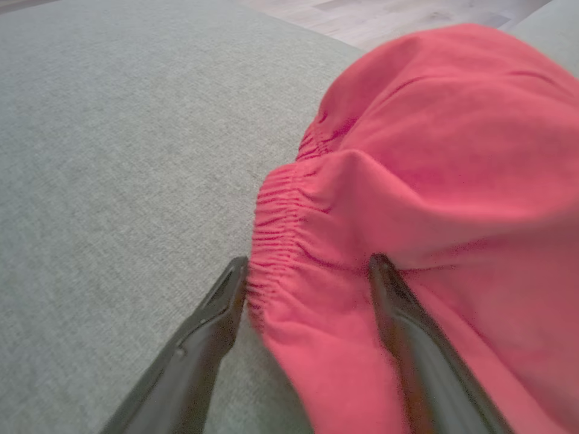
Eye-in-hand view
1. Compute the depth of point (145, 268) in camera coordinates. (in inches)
4.7 in from the camera.
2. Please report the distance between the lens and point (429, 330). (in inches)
I'd estimate 2.7 in.
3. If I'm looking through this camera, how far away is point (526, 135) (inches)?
Roughly 2.9 in.
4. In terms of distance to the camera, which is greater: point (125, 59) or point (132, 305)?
Point (125, 59).
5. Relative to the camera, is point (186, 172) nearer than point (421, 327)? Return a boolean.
false
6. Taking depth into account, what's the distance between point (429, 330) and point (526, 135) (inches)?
Around 2.2 in, point to point.
